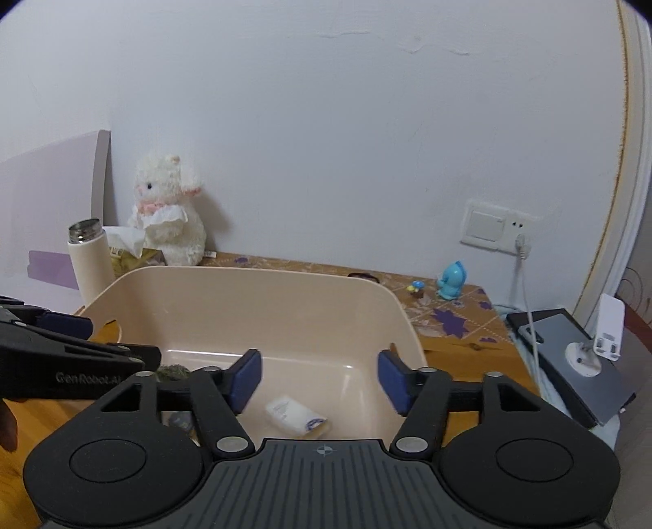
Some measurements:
<question>Next, the distance between the spot at pixel (579, 263) and the spot at pixel (224, 142). (Unit: millimetres)</question>
<answer>Approximately 834 millimeters.</answer>
<question>Next, the distance between the spot at pixel (479, 304) and the spot at pixel (424, 205). (Unit: millimetres)</question>
<answer>Approximately 216 millimeters.</answer>
<question>Next, the distance between the spot at pixel (274, 60) and the spot at pixel (329, 416). (Unit: millimetres)</question>
<answer>Approximately 568 millimeters.</answer>
